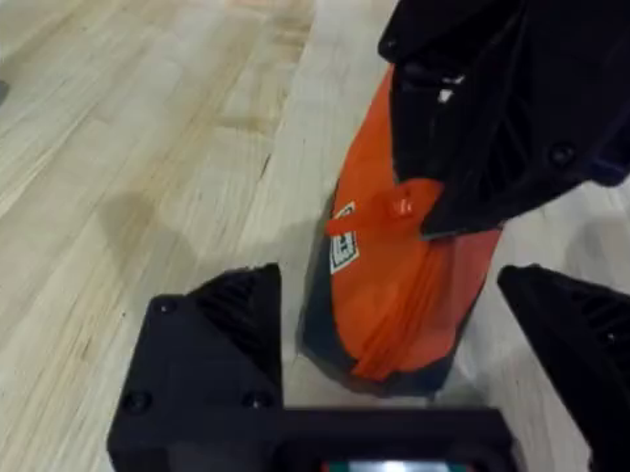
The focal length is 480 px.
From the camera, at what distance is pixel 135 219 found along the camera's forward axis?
28.7 cm

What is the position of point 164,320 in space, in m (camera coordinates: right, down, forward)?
(-0.037, 0.021, 0.114)

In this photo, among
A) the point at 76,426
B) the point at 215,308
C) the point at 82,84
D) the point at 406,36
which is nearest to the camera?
the point at 215,308

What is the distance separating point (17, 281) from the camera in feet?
0.799

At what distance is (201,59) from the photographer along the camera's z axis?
0.418 metres

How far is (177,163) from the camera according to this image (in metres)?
0.327

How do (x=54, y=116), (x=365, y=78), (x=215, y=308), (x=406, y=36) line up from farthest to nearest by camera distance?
(x=365, y=78) → (x=54, y=116) → (x=406, y=36) → (x=215, y=308)

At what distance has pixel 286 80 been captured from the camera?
0.424 meters

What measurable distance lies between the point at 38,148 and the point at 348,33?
1.090ft

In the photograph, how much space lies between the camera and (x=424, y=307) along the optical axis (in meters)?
0.202

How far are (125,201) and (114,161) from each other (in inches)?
1.51

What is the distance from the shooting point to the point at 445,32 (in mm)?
154

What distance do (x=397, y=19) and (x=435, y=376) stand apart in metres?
0.165

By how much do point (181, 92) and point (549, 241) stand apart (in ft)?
0.985

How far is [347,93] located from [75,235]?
26.2cm

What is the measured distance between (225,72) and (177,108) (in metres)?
0.069

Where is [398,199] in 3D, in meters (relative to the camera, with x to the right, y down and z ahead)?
(0.032, -0.014, 0.188)

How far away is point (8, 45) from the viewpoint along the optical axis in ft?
1.243

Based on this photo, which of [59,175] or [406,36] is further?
[59,175]

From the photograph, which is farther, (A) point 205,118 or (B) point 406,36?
(A) point 205,118

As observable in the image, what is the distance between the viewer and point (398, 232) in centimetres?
20.0

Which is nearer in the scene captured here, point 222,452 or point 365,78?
point 222,452

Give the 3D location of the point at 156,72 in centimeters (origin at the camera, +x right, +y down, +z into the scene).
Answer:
(-13.2, -13.7, 39.4)
